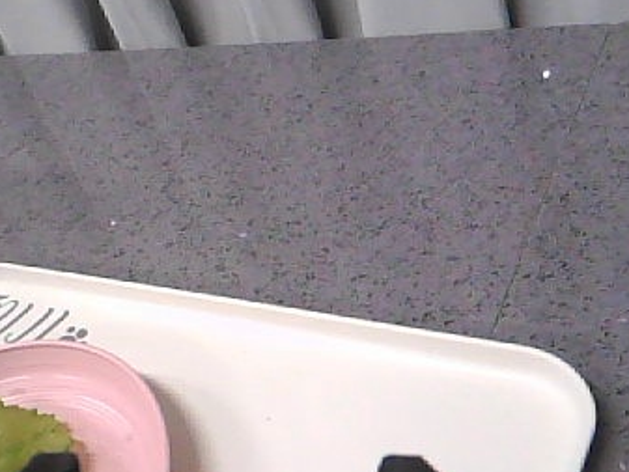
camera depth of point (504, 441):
36.3 cm.
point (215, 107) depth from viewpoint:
62.7 cm.
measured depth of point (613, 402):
36.9 cm.
